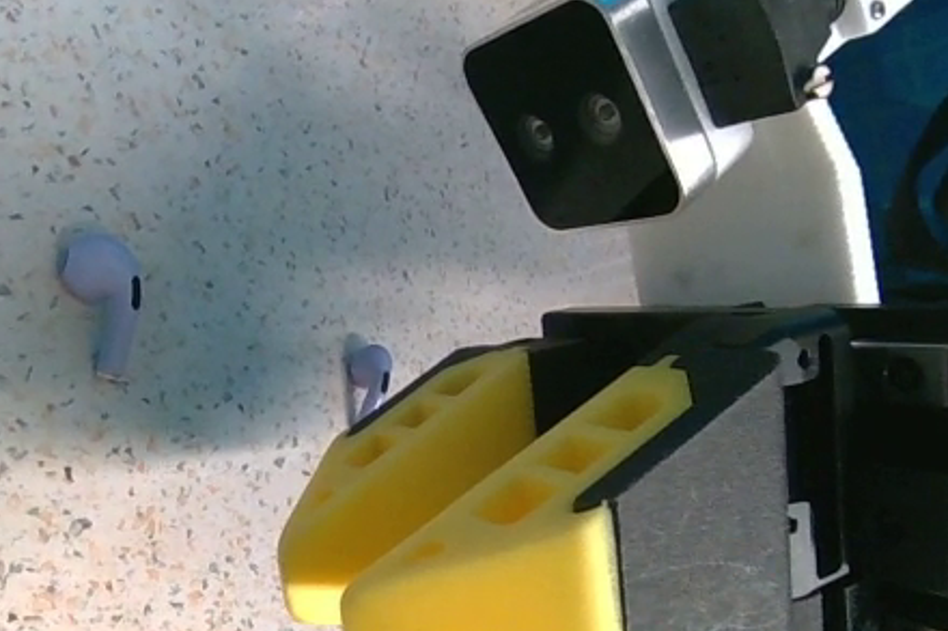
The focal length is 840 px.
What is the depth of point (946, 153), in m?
0.190
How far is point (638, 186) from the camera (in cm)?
14.9
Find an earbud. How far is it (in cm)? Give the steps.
Location: (98, 270)
Opposite edges: (86, 236), (128, 351)
Size in pixels = √((128 - 86)² + (351 - 236)²) = 122 px
Physical size ≈ 2.8 cm
Distance from the camera = focal length · physical size / size in pixels = 840 · 2.8 / 122 = 19.3 cm
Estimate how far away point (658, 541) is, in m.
0.109
